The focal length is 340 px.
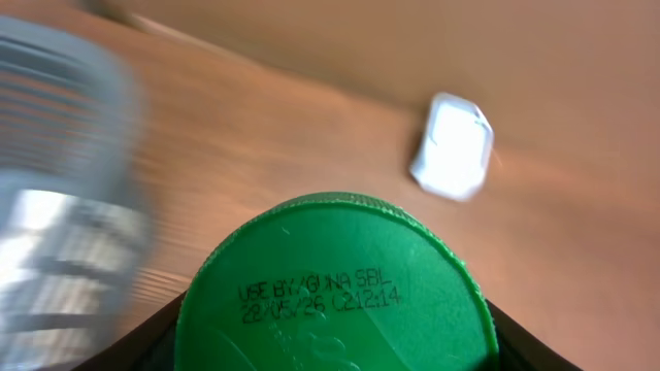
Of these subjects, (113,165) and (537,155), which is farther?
(537,155)

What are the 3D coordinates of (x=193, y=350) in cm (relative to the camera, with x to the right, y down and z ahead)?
(-2.8, 3.3, 6.7)

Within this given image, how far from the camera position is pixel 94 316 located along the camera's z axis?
15.67 inches

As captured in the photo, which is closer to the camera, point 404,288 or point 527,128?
point 404,288

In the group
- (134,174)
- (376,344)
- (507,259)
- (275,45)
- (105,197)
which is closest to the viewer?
(376,344)

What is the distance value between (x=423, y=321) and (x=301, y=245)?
0.027 m

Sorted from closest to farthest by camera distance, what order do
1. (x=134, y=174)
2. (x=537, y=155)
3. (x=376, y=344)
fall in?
(x=376, y=344) < (x=134, y=174) < (x=537, y=155)

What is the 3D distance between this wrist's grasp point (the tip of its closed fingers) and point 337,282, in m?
0.035

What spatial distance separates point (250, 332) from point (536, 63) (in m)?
0.572

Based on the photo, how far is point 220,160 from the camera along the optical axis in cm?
51.7

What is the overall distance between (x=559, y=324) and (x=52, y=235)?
2.383ft

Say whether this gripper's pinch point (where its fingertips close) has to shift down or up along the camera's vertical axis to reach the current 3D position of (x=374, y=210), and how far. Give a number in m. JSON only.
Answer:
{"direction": "up", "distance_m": 0.029}

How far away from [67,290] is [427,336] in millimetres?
479

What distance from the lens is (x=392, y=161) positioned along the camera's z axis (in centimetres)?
57.8

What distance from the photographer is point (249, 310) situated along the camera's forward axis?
2.49 inches

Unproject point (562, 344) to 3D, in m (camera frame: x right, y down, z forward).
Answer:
(0.356, 0.244, 0.510)

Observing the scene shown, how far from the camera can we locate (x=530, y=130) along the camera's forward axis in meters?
0.611

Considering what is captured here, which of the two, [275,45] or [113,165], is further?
[275,45]

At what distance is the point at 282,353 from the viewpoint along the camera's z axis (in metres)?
0.062

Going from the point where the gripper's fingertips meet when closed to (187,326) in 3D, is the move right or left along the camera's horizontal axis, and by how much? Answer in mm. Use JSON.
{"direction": "left", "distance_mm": 28}

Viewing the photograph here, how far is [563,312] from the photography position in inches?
20.92

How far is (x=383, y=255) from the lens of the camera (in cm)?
6.5

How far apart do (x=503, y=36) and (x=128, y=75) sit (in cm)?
57.9

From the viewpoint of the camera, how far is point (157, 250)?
0.448 meters

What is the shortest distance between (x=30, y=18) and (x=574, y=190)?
100.5cm

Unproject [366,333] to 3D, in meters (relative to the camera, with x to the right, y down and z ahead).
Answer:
(0.006, 0.027, 0.062)

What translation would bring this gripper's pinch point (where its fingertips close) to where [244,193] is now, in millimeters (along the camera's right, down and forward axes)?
(-129, -24, 409)
